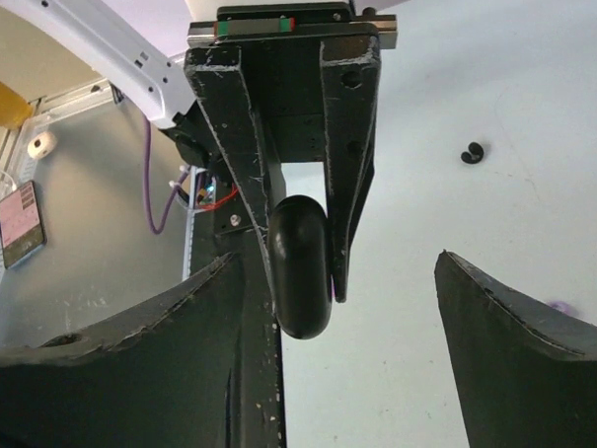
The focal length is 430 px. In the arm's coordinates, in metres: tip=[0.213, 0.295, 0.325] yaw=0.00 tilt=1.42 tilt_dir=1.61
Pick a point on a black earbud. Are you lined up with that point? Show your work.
Black earbud: pixel (473, 156)
Where the gripper would land if lowered straight down: (429, 387)
Gap right in the image ≈ 0.078 m
Gap up in the image ≈ 0.249 m
Image right, in the arm's axes = (cos(yaw), sin(yaw)) = (cos(0.00), sin(0.00)) = (1.000, 0.000)
Image up, in the arm's axes = (-sin(yaw), cos(yaw)) = (0.000, 1.000)
Move = gap right * image right + gap up * image up = 0.078 * (1.000, 0.000) + 0.249 * (0.000, 1.000) = (0.078, 0.249) m
Goal = tip + move = (0.213, 0.295) + (0.078, 0.249) = (0.291, 0.544) m
Distance to move = sqrt(0.078^2 + 0.249^2) = 0.261 m
Lined up (within 0.02 m)? 0.261 >= 0.02, so no
